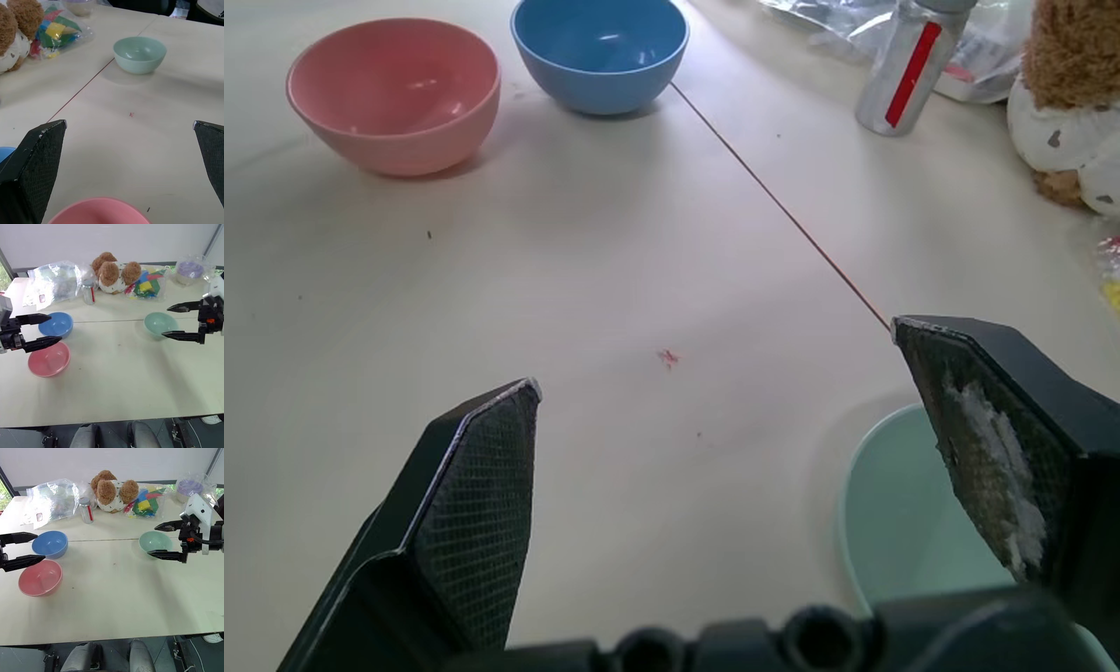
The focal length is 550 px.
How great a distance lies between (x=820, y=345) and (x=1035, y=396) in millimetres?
272

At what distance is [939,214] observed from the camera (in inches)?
16.23

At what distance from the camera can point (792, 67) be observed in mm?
484

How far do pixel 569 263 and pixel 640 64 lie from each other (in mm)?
234

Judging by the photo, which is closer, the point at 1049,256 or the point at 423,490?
the point at 423,490

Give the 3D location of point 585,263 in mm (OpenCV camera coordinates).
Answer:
(-49, -43, 332)

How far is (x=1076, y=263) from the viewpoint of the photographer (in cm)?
39.6

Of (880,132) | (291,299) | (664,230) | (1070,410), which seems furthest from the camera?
(880,132)

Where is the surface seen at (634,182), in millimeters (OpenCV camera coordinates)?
(-22, -106, 379)

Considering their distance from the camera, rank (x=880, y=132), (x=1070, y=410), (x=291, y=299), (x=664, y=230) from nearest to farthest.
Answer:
1. (x=1070, y=410)
2. (x=291, y=299)
3. (x=664, y=230)
4. (x=880, y=132)

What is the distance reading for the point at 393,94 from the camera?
39.1 cm

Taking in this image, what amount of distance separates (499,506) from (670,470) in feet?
0.651

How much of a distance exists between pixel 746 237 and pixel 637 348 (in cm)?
12.1

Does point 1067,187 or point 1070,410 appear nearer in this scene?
point 1070,410

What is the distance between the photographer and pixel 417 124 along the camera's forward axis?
15.62 inches

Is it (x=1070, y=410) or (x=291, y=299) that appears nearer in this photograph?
(x=1070, y=410)

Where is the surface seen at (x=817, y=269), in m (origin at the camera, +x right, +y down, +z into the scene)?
(0.100, -0.044, 0.365)

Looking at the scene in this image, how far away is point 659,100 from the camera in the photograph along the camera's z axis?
0.435 meters

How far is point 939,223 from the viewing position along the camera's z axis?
1.334 feet

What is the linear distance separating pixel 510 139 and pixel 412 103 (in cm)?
8.9

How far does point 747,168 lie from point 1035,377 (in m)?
0.366

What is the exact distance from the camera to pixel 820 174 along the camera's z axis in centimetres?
41.7

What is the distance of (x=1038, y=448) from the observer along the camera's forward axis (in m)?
0.063
